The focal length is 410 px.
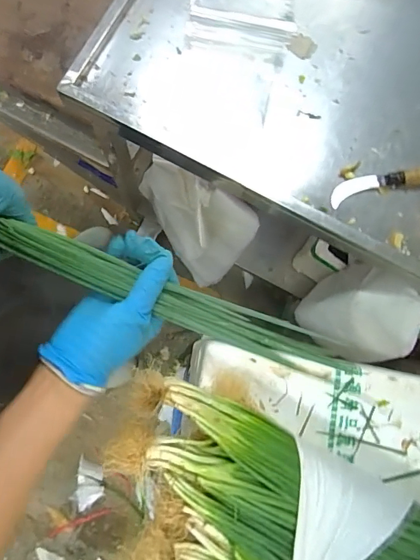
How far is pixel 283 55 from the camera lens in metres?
0.631

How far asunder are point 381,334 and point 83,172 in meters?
0.859

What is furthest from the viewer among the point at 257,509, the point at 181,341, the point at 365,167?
the point at 181,341

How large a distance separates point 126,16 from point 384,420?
779 millimetres

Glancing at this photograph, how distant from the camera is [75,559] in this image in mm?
1254

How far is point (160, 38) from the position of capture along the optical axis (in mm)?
619

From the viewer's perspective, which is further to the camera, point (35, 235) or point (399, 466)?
point (399, 466)

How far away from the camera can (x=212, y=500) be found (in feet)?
1.823

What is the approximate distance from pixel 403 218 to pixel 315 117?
0.199m

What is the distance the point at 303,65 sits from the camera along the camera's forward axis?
634mm

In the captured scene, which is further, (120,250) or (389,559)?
(389,559)

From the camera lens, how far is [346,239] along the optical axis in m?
0.595

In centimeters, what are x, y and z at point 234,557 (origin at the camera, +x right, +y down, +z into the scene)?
(2.8, 34.8, 54.9)

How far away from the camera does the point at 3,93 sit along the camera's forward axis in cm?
90.7

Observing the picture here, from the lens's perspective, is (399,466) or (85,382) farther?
(399,466)

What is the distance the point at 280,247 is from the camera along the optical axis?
3.846 feet

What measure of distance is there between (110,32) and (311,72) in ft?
1.053

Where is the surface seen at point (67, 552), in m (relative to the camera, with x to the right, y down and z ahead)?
(-0.430, 0.807, 1.258)

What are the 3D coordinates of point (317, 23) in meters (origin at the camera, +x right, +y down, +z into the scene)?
(0.170, -0.412, 0.641)

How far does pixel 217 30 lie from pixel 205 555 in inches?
29.10

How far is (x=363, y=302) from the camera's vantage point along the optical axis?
0.789 metres

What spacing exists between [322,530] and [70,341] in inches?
15.90

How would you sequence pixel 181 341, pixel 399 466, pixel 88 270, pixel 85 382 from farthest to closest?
pixel 181 341 > pixel 399 466 > pixel 88 270 > pixel 85 382
